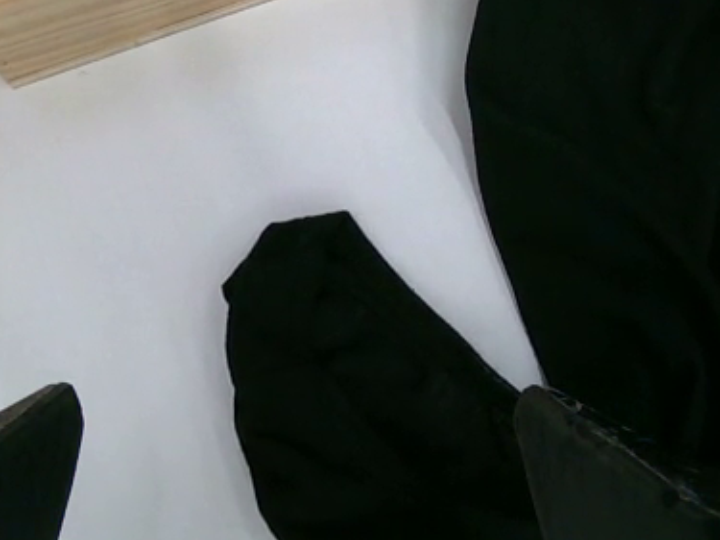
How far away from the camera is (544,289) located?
0.292 meters

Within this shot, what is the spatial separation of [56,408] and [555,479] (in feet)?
0.294

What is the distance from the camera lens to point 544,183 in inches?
11.75

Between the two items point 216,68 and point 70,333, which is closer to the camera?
point 70,333

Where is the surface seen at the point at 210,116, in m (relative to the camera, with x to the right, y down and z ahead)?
(-0.067, -0.068, 0.333)

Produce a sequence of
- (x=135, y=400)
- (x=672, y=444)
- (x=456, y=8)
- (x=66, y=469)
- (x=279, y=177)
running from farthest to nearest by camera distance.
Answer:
(x=456, y=8) > (x=279, y=177) > (x=135, y=400) > (x=672, y=444) > (x=66, y=469)

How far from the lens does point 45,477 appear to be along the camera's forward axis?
12.3 cm

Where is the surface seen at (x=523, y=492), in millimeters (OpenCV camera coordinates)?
(56, 77, 259)

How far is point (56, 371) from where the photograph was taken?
0.969 ft

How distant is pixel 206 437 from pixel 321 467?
49mm

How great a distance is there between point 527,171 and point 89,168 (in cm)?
18.7

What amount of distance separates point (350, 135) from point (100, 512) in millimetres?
185

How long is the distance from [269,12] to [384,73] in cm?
6.3

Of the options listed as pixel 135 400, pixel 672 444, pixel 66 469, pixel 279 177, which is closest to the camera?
pixel 66 469

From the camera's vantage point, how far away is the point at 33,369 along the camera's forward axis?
296 millimetres

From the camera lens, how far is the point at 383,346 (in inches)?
11.25

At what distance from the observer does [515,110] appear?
305mm

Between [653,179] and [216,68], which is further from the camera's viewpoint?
[216,68]

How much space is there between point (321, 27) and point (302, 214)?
92mm

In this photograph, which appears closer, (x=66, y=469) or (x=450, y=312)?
(x=66, y=469)

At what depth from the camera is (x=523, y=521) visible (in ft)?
0.828

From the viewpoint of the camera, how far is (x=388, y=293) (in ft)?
0.962

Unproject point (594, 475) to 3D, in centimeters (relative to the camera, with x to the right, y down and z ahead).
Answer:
(3.5, 3.1, 11.4)
